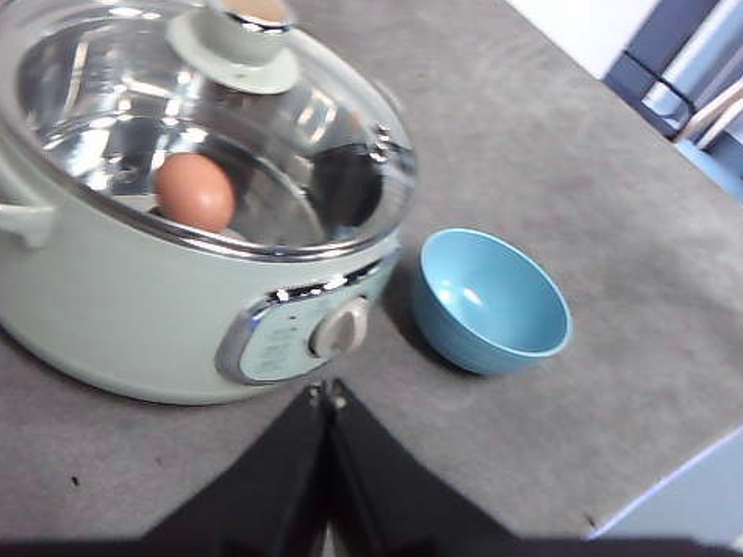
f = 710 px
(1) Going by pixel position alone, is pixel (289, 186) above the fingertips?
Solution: yep
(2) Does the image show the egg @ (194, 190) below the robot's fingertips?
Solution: nope
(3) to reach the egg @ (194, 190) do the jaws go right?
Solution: nope
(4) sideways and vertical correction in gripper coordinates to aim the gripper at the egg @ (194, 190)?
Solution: left: 7.8 cm; down: 3.7 cm
